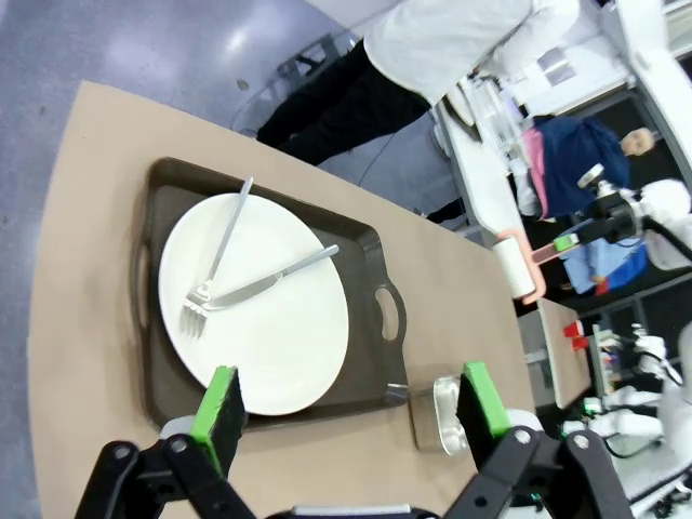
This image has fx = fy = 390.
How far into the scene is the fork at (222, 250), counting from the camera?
Around 40 cm
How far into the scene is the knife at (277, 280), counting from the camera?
Around 46 cm
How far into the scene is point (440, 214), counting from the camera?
Around 273 cm
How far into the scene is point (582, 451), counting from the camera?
Around 9 cm
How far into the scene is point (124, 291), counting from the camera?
Around 33 cm
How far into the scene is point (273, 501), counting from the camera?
Around 36 cm
